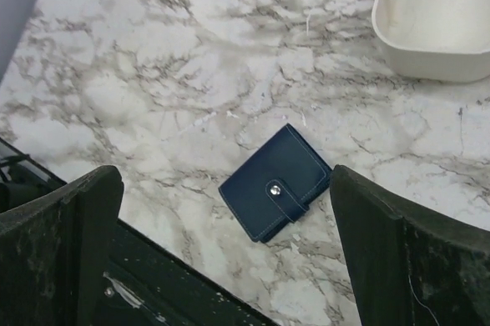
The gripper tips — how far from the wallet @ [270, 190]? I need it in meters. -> 0.218
